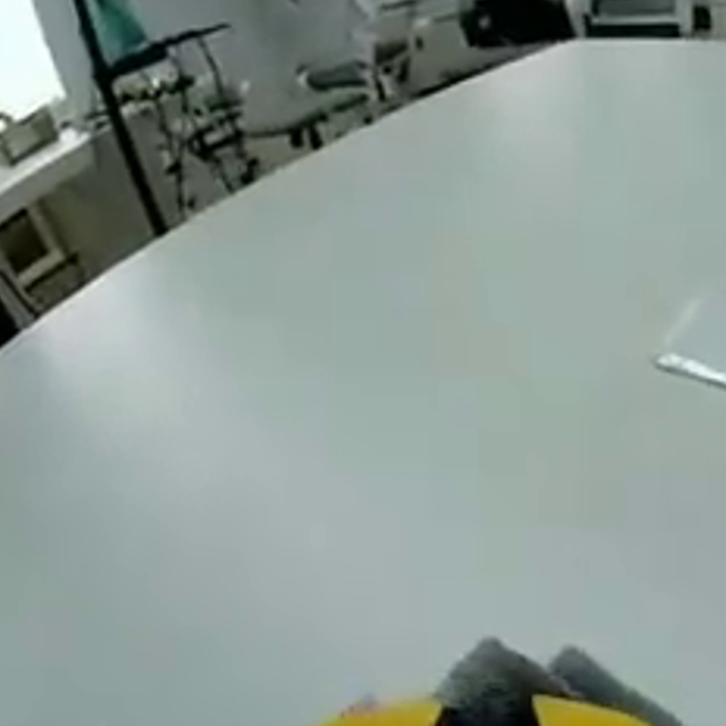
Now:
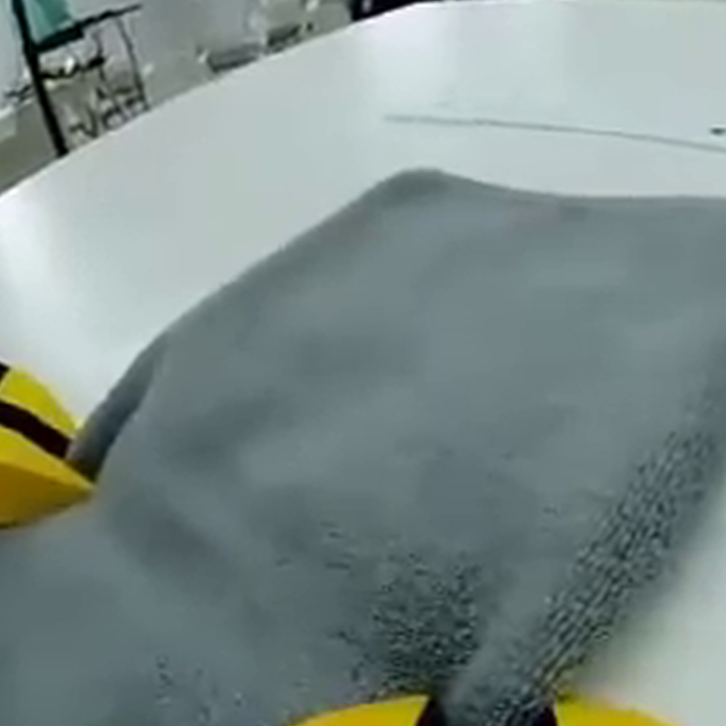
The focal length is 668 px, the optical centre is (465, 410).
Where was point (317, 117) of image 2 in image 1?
[512, 311]
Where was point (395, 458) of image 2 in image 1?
out of view
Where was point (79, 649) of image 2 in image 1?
out of view
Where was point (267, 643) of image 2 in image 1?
out of view
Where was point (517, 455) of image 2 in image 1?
out of view
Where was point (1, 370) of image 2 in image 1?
out of view
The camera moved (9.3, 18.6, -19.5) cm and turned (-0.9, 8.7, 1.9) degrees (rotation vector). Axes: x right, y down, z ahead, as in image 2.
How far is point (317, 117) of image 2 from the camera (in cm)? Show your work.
Match in image 1: (512, 311)
Lens distortion: too large to triangulate
Depth by eye ~ 48.7 cm
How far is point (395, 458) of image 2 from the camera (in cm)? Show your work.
Match in image 1: out of view, so can't triangulate
Depth by eye ~ 15.7 cm
